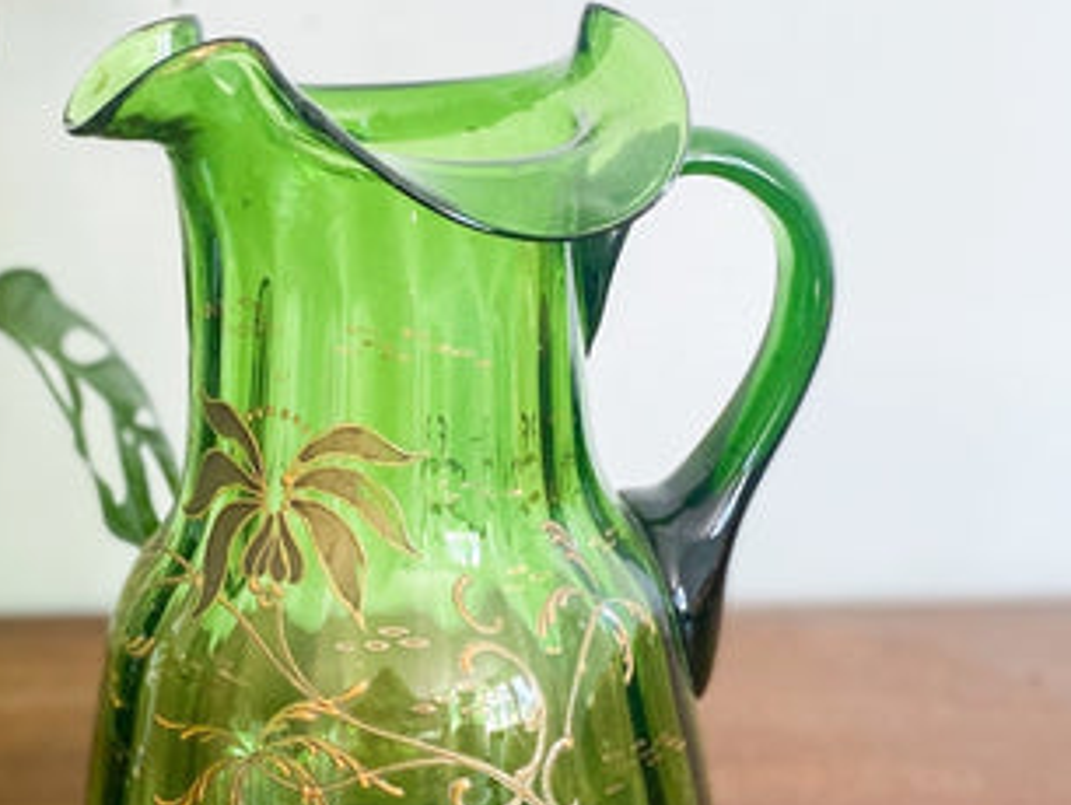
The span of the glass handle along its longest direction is 11.2 cm.
